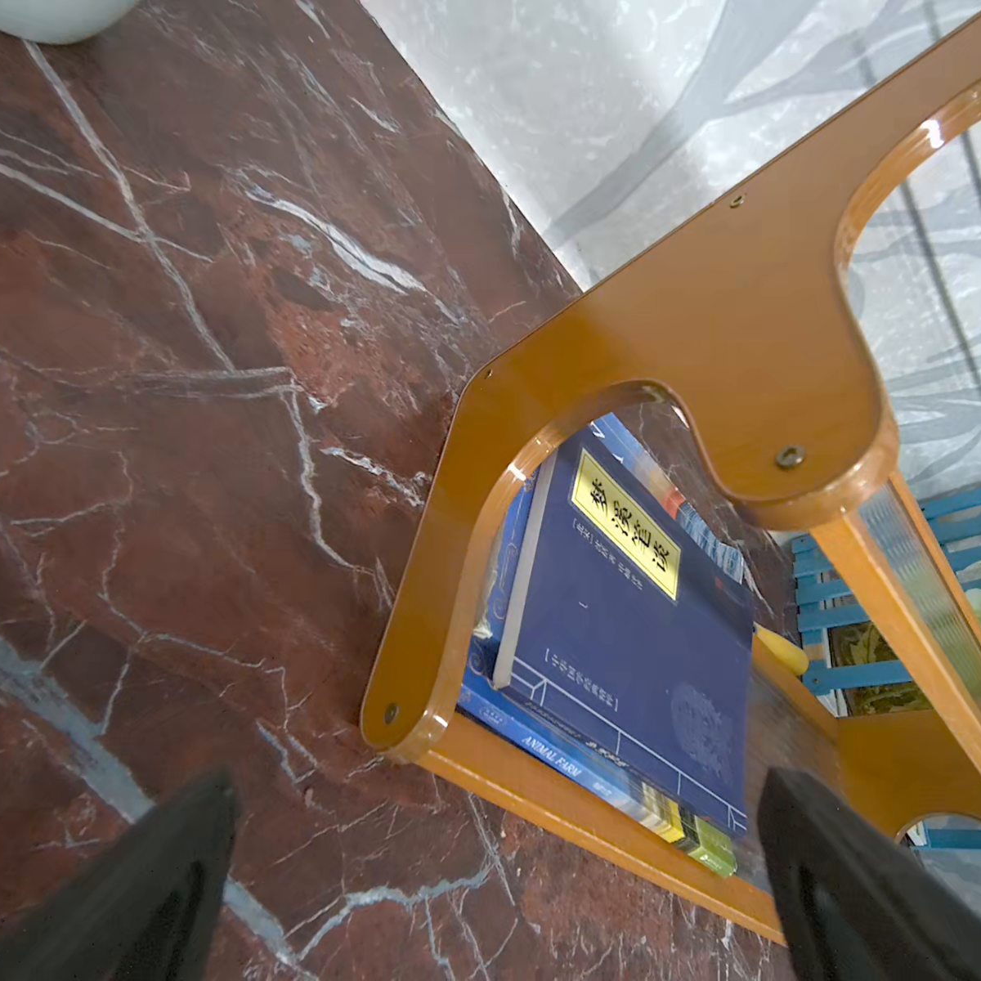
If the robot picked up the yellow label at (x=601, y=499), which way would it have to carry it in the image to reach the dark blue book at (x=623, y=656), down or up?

Down

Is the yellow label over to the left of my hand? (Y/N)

N

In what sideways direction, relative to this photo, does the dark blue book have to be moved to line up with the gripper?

Left

